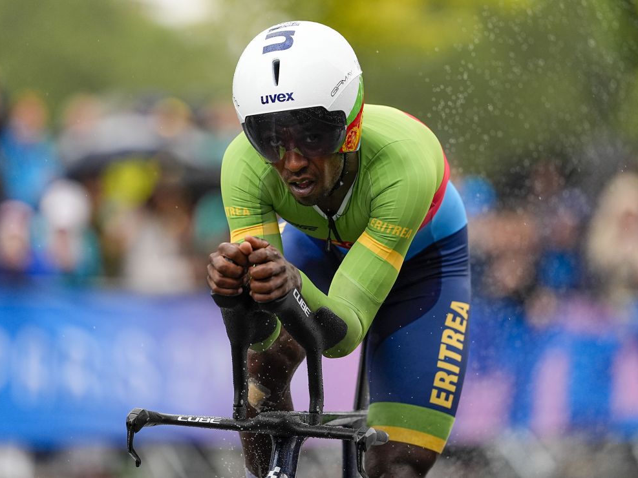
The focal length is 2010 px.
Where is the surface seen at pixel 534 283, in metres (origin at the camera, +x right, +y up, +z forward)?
(1.91, -0.40, 17.79)

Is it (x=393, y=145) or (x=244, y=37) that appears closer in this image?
(x=393, y=145)

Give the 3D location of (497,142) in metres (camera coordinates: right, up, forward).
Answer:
(1.67, 0.91, 18.84)

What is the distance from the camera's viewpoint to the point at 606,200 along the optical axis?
1973 centimetres

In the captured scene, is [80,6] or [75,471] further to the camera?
[80,6]

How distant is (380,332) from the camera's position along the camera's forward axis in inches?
394

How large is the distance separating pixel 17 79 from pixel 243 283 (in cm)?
1371

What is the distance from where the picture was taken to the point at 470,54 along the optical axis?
22.8 metres

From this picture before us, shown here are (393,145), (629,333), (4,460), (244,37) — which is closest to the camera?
(393,145)

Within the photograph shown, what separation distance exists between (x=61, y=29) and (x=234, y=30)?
2.21 m

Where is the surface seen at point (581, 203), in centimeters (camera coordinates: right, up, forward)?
(254, 35, 1946)

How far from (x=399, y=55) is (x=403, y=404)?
563 inches

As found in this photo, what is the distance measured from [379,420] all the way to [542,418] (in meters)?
8.17

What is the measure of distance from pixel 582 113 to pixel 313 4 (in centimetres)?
419

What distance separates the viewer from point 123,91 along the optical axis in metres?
18.8

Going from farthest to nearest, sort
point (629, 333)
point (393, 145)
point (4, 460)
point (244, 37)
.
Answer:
point (244, 37), point (629, 333), point (4, 460), point (393, 145)

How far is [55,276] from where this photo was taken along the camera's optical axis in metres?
15.7

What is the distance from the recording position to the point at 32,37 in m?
21.1

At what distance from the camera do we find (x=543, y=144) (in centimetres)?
1977

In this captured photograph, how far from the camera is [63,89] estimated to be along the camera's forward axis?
19195 millimetres

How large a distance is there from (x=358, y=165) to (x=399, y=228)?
1.52 feet

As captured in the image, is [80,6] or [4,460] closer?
[4,460]

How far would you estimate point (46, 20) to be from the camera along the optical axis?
20.7 meters
